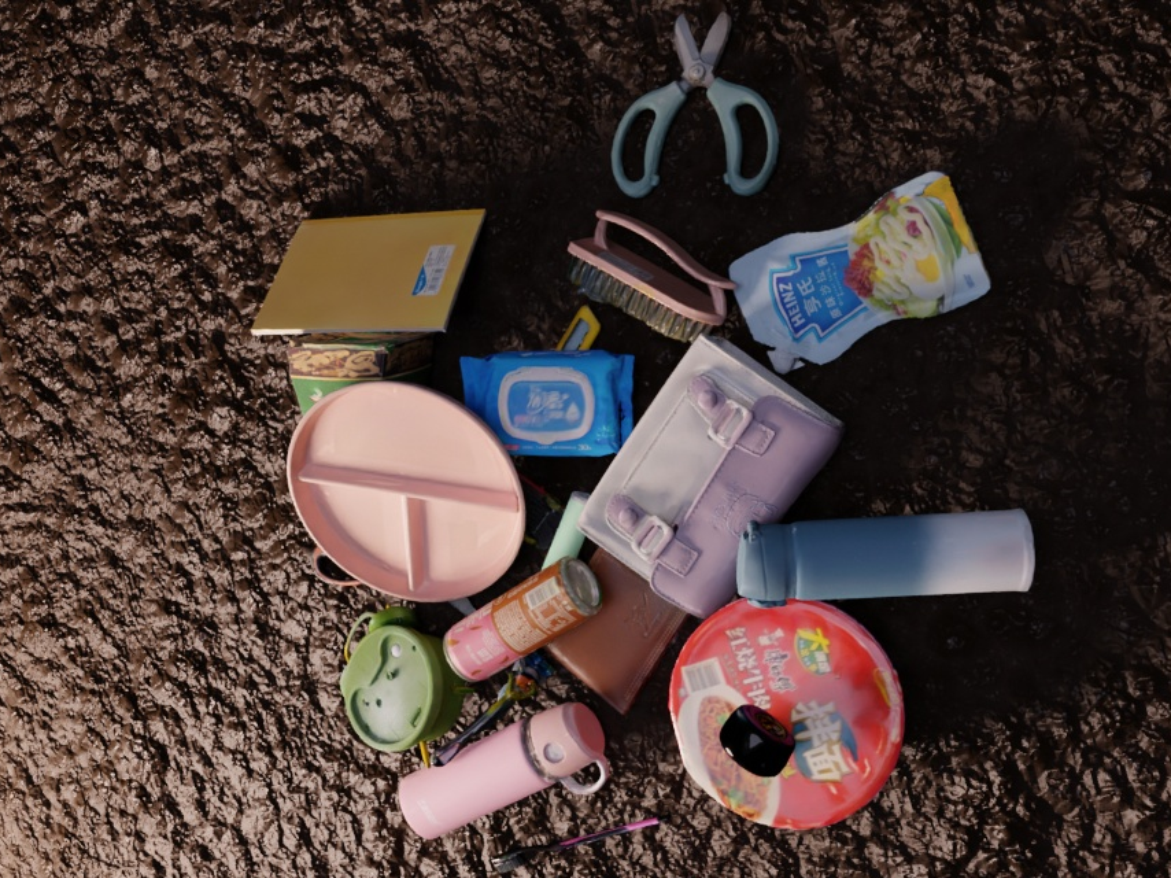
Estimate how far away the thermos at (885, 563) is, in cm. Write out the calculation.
Edges: (735, 565), (1035, 549)
Physical span parallel to the image plane ≈ 23.4 cm
Apparent span = √((1035 − 735)² + (565 − 549)²) = 300 px
Focal length ≈ 1260 px
Depth = focal length × physical span ÷ apparent span = 1260 × 23.4 ÷ 300 = 98.3 cm
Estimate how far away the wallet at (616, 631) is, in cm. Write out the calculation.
Edges: (644, 579), (580, 680)
Physical span parallel to the image plane ≈ 10.8 cm
Apparent span = √((644 − 580)² + (680 − 579)²) = 120 px
Depth = focal length × physical span ÷ apparent span = 1260 × 10.8 ÷ 120 = 113.4 cm
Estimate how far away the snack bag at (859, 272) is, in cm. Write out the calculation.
Edges: (745, 324), (969, 229)
Physical span parallel to the image plane ≈ 19.8 cm
Apparent span = √((969 − 745)² + (324 − 229)²) = 243 px
Depth = focal length × physical span ÷ apparent span = 1260 × 19.8 ÷ 243 = 102.7 cm
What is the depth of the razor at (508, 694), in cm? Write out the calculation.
Edges: (541, 651), (433, 765)
Physical span parallel to the image plane ≈ 14.4 cm
Apparent span = √((541 − 433)² + (765 − 651)²) = 157 px
Depth = focal length × physical span ÷ apparent span = 1260 × 14.4 ÷ 157 = 115.6 cm
